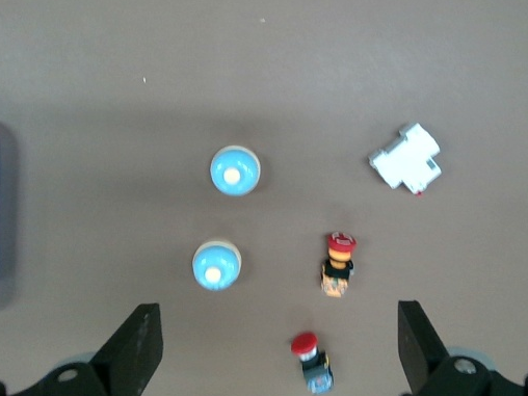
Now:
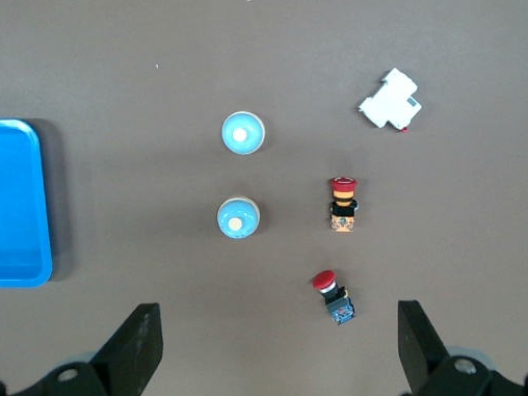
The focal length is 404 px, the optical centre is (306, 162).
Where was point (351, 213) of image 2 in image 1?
[346, 276]
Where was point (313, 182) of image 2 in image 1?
[307, 234]
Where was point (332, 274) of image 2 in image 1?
[314, 339]
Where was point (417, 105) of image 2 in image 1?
[436, 168]
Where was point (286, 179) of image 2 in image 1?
[277, 227]
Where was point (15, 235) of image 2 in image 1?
out of view
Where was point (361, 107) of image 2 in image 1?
[373, 161]
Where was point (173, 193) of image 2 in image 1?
[143, 227]
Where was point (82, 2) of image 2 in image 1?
out of view
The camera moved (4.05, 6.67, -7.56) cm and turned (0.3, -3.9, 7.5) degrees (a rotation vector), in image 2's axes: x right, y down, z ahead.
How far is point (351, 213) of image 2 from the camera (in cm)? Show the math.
Match in image 1: (346, 276)
Lens distortion: small
With the camera's turn undone = (346, 276) rotated by (-0.3, 3.9, -7.5) degrees = (389, 271)
Disparity in y = 271 - 213 = 58 px
Pixels from centre = 271 - 162 = 109 px
Depth = (focal length * move down - pixels from centre * move ahead) / disparity = (404 * 6.67 - 109 * (-7.56)) / 58 = (2694.68 - (-824.04)) / 58 = 3518.72 / 58 = 60.7 cm
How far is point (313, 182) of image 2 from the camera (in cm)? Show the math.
Match in image 1: (307, 234)
Lens distortion: small
With the camera's turn undone = (307, 234) rotated by (-0.3, 3.9, -7.5) degrees = (344, 234)
Disparity in y = 234 - 182 = 52 px
Pixels from centre = 234 - 162 = 72 px
Depth = (focal length * move down - pixels from centre * move ahead) / disparity = (404 * 6.67 - 72 * (-7.56)) / 52 = (2694.68 - (-544.32)) / 52 = 3239 / 52 = 62.3 cm
